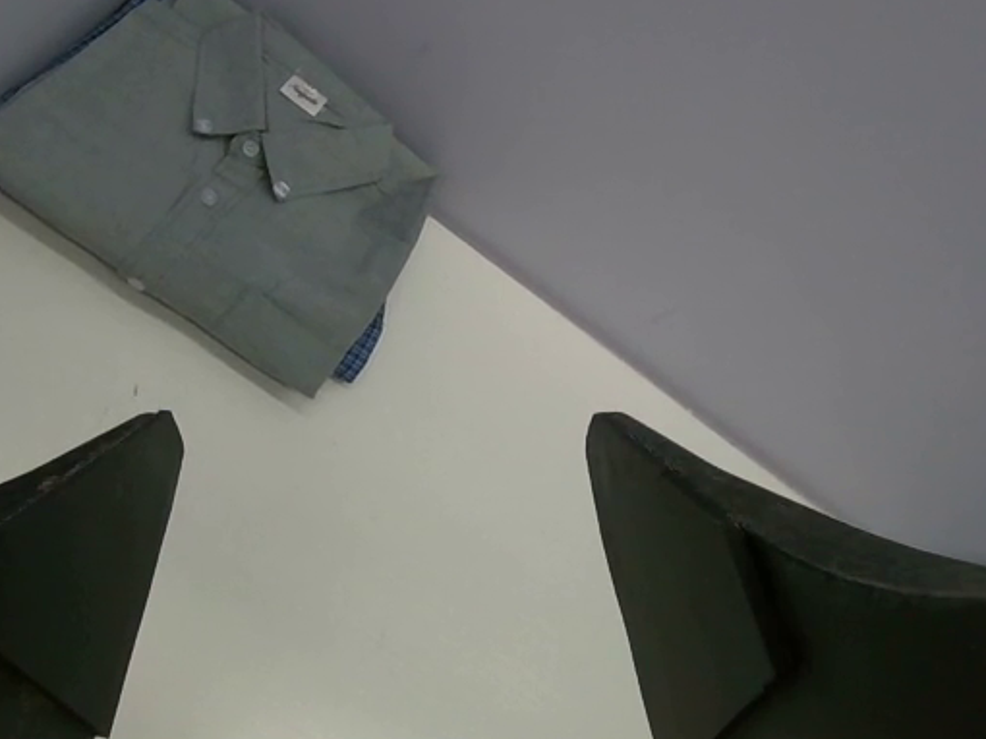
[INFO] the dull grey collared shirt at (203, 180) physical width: 27.0 cm
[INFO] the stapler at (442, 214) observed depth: stapler not visible
